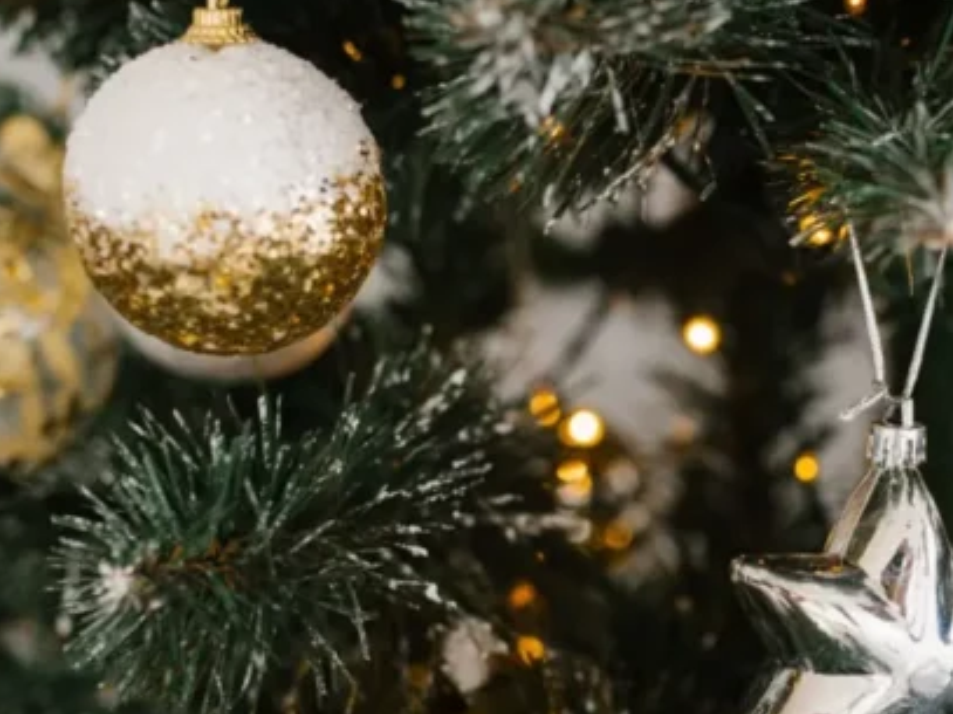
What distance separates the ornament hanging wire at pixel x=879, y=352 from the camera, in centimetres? Its depth is about 49.4 centimetres.
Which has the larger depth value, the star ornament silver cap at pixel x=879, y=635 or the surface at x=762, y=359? The surface at x=762, y=359 is further.
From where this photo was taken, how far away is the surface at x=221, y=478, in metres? I'd say 0.516 metres.
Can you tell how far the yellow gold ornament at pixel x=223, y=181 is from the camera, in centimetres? Approximately 49.7 centimetres.
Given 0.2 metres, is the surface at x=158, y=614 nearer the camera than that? no
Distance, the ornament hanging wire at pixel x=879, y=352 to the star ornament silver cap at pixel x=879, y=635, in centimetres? 6.1 centimetres
